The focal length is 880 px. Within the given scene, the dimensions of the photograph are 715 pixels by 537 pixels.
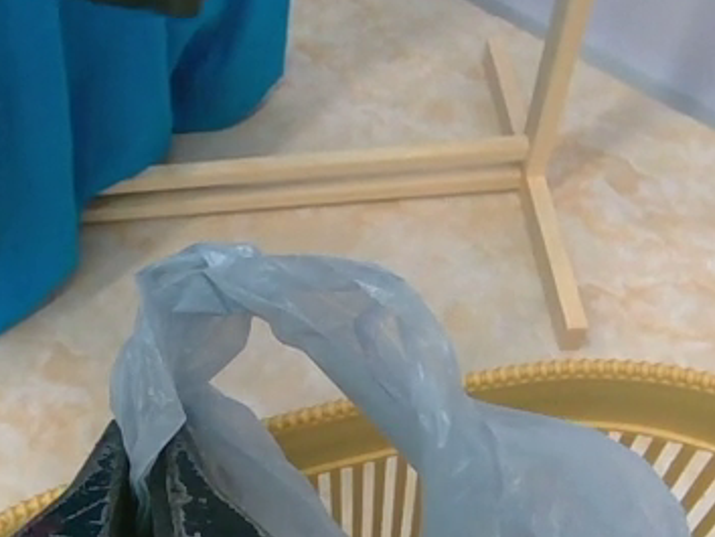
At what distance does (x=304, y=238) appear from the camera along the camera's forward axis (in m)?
0.617

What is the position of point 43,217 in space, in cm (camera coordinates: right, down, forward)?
(-19.2, -3.2, 51.6)

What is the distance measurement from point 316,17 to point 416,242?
10.48 inches

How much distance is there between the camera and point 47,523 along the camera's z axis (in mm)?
91

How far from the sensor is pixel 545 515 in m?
0.181

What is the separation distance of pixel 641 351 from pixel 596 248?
8.1 cm

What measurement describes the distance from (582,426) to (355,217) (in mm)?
451

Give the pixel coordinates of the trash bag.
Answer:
(369, 355)

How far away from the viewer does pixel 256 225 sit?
0.622 m

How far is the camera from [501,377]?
0.199m

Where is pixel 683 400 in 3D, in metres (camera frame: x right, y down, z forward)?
(0.067, 0.028, 0.202)

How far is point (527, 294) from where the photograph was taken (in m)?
0.590

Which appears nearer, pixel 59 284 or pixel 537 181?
pixel 59 284

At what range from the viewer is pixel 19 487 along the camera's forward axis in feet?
1.606

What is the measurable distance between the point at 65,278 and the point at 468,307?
263mm

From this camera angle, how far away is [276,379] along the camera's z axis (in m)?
0.545

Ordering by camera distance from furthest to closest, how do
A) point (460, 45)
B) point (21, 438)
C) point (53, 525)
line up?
point (460, 45), point (21, 438), point (53, 525)
